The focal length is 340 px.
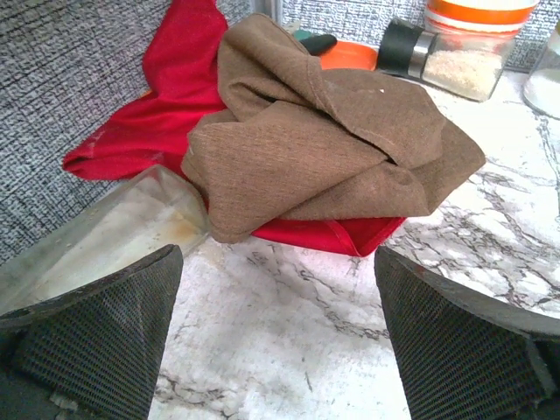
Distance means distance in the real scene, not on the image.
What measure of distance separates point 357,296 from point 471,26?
13.03 inches

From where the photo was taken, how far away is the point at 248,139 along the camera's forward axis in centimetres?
21.9

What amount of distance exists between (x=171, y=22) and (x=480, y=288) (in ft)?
1.291

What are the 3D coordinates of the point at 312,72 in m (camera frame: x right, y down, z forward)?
(0.025, -0.105, 0.258)

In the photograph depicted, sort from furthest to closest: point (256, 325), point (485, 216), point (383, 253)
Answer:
point (485, 216) > point (256, 325) > point (383, 253)

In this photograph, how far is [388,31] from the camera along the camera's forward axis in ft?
1.252

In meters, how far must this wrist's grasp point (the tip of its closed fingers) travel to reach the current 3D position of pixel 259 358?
0.093

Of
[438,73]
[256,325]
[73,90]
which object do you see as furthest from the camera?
[438,73]

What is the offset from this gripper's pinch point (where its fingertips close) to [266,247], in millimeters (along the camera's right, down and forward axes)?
(-4, 9, 113)

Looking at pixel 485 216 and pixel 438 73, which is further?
pixel 438 73

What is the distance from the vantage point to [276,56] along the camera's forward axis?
0.287m

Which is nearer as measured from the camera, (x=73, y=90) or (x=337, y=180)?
(x=337, y=180)

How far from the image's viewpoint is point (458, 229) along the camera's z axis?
269mm

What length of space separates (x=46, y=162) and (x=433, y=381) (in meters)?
0.342

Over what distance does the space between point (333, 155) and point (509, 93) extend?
0.292m

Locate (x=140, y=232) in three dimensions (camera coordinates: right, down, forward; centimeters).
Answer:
(-10.9, 1.6, 26.7)

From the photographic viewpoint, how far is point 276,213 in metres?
0.235

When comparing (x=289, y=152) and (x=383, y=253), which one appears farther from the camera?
(x=289, y=152)

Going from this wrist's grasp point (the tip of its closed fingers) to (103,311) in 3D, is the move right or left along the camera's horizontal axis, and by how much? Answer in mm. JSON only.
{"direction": "left", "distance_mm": 39}

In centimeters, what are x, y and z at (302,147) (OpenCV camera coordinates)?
(1.5, -4.3, 22.9)

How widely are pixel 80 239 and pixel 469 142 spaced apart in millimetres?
335

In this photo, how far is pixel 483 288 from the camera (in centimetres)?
23.7

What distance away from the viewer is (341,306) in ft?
0.754

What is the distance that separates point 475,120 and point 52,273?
41.1cm

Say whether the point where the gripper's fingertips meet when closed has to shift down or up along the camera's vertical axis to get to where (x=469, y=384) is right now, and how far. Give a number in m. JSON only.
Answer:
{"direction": "down", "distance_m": 0.020}

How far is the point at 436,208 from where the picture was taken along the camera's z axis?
0.280 meters

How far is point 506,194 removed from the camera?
0.291 meters
